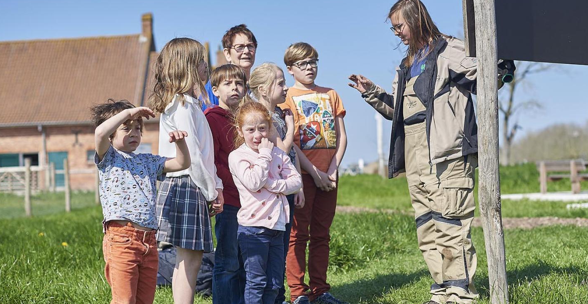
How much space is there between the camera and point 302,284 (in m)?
4.86

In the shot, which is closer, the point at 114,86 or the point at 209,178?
the point at 209,178

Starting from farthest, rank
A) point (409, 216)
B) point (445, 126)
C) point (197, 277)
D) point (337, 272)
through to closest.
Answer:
point (409, 216) → point (337, 272) → point (197, 277) → point (445, 126)

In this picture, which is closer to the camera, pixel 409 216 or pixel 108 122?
pixel 108 122

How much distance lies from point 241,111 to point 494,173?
161 cm

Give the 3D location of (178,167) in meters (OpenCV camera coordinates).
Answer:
(-0.68, 0.09, 3.65)

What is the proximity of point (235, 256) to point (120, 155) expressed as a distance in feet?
3.47

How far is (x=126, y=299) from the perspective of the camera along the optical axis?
11.2 feet

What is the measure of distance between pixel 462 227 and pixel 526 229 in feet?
16.0

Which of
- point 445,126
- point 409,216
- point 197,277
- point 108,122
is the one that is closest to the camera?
point 108,122

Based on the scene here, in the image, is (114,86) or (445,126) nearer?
(445,126)

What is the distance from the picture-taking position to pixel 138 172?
3586 millimetres

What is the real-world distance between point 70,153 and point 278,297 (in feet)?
99.8

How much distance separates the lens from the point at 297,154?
4.64m

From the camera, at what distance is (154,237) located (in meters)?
3.57

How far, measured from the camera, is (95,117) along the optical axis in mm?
3602

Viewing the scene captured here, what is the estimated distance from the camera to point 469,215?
419 centimetres

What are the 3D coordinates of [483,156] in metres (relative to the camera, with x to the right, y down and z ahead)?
(1.14, 0.03, 3.69)

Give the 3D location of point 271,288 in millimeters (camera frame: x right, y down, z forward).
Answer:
(-143, 865, 3893)

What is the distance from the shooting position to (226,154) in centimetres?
423

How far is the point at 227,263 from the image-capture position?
4.14m

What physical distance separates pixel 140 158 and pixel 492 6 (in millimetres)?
2263

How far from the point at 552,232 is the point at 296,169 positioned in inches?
189
